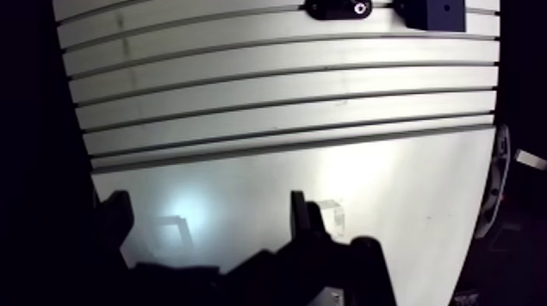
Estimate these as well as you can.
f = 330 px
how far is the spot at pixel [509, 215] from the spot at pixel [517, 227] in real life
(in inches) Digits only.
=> 8.3
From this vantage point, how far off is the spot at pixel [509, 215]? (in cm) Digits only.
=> 195.6
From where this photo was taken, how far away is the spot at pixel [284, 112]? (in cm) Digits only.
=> 53.7
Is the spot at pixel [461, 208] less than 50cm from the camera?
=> No.
